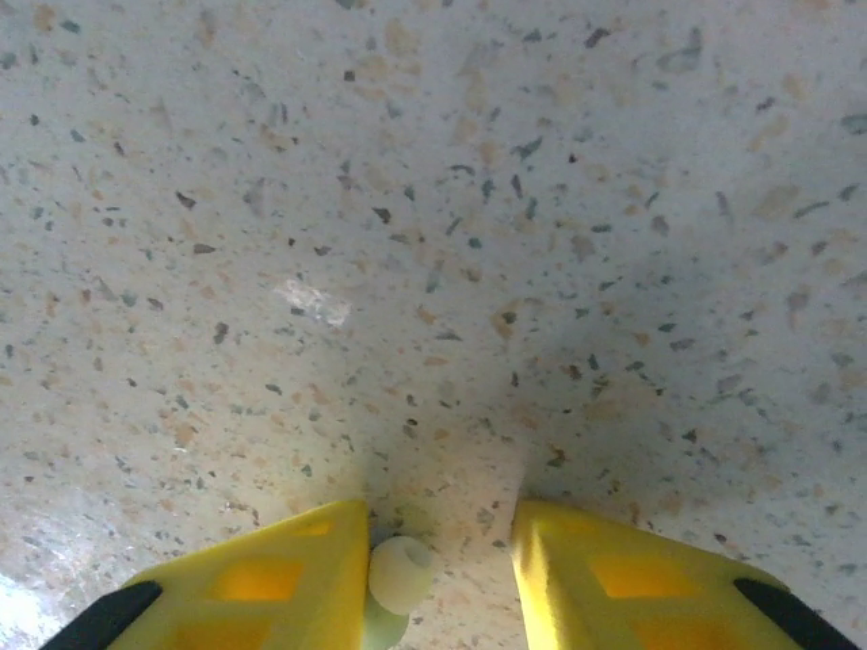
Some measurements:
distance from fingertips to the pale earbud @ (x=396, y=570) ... 11 mm.
